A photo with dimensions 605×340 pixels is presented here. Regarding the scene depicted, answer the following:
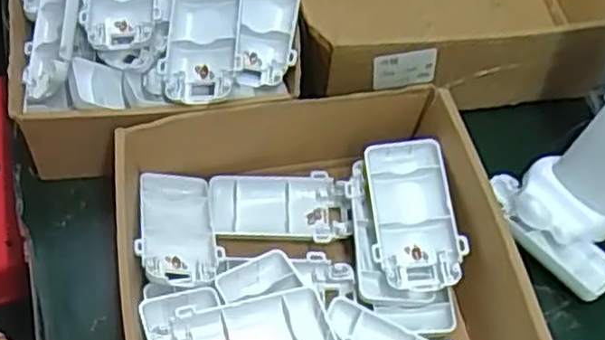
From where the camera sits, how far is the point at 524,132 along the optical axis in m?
0.56

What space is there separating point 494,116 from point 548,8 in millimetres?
108

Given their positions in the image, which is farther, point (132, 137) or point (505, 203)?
point (505, 203)

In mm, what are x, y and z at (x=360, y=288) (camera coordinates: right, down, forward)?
(33, 71, 437)

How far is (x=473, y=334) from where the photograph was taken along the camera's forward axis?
443 millimetres

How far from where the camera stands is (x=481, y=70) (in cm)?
51.3

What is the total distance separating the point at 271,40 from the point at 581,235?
9.06 inches

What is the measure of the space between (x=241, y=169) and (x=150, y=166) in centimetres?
6.1

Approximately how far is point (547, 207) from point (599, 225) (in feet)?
0.11

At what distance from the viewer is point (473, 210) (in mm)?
441

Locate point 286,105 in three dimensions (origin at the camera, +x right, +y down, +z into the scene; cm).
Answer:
(-1.2, -3.9, 45.0)

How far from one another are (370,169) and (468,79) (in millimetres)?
105

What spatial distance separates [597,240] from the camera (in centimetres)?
48.7

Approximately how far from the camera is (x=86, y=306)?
427mm

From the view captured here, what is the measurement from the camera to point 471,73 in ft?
1.68

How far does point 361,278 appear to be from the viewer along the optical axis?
0.44 meters

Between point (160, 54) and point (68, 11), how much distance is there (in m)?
0.07

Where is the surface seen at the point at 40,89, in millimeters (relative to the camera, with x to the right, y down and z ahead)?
(-168, -52, 448)

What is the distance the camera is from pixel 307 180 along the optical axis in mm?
480

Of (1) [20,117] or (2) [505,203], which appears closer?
(1) [20,117]
